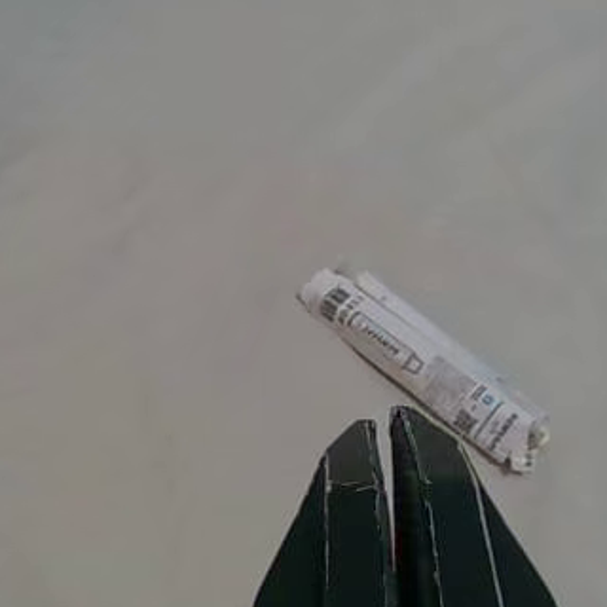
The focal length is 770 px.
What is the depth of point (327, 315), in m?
0.411
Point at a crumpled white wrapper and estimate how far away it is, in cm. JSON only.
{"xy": [423, 367], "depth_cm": 38.0}
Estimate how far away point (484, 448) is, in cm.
36.1
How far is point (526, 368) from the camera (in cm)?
39.1
